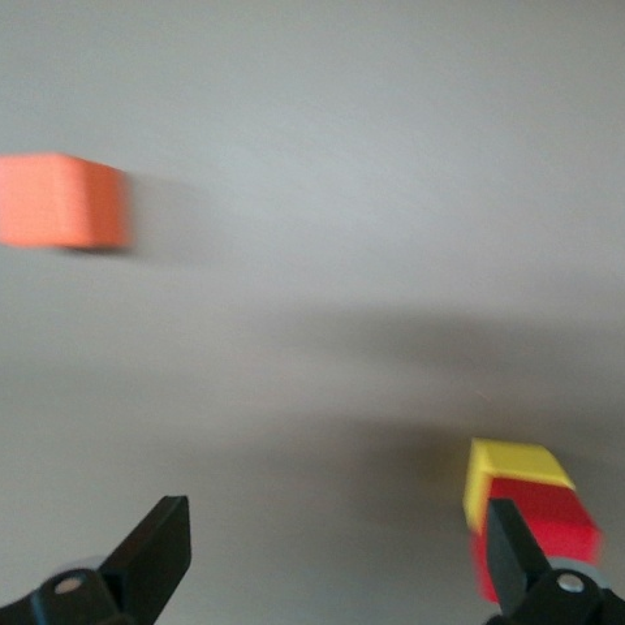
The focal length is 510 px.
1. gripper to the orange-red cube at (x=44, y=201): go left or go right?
left
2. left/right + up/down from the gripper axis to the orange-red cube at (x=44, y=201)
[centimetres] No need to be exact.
left by 18 / up by 12
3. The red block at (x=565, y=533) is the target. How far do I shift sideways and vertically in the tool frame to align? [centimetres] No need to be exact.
right by 11 / down by 5
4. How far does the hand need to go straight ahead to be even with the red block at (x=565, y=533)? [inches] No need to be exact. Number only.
3
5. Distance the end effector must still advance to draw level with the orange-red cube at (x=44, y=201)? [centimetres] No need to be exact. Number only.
13
